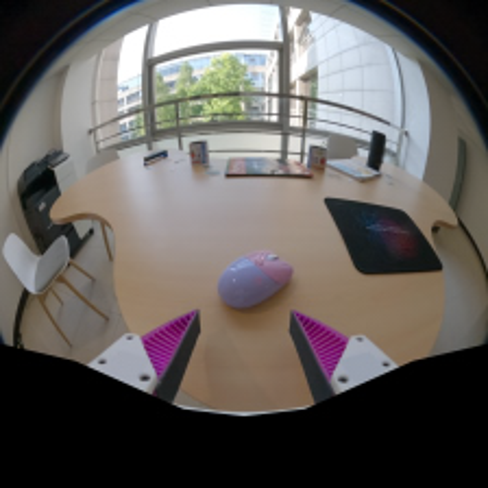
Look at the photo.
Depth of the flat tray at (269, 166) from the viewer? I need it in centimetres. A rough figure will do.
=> 60
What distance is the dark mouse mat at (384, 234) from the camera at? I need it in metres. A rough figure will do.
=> 0.33
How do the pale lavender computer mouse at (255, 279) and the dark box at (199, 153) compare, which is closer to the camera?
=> pale lavender computer mouse
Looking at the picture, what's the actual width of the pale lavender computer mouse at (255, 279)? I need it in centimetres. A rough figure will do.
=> 6
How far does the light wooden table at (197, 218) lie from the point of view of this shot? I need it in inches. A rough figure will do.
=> 14
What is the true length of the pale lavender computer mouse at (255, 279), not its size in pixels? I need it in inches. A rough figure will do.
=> 3
